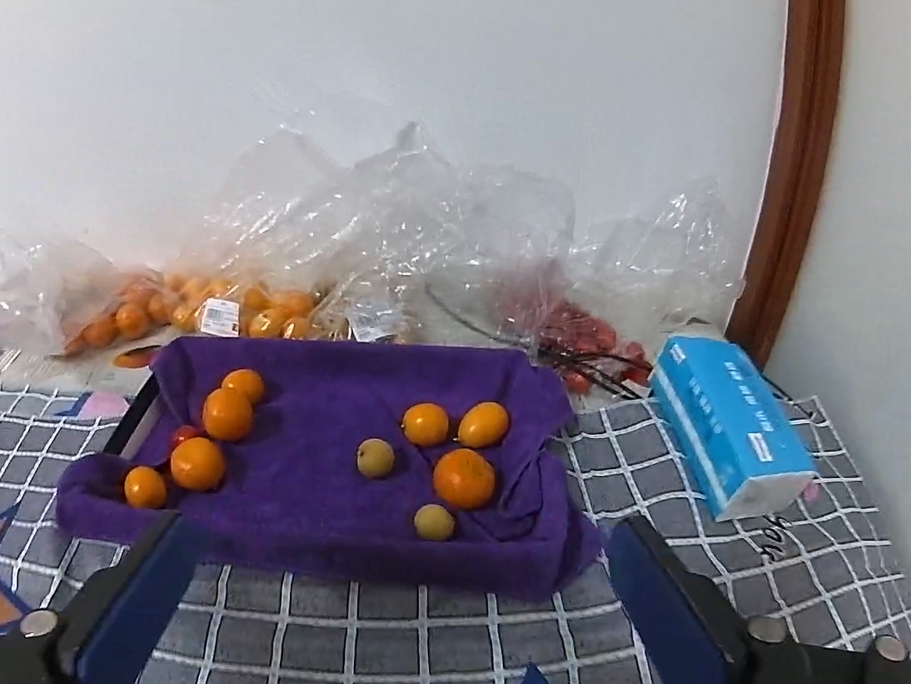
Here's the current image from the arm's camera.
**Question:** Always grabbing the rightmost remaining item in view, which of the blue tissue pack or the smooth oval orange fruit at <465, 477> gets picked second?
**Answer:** The smooth oval orange fruit.

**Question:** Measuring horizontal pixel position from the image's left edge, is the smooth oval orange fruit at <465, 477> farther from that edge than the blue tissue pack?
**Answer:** No.

